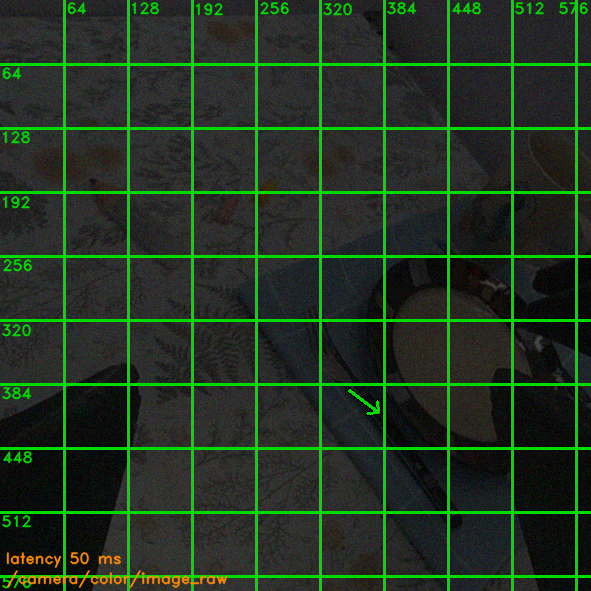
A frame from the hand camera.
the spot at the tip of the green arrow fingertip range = 358 millimeters
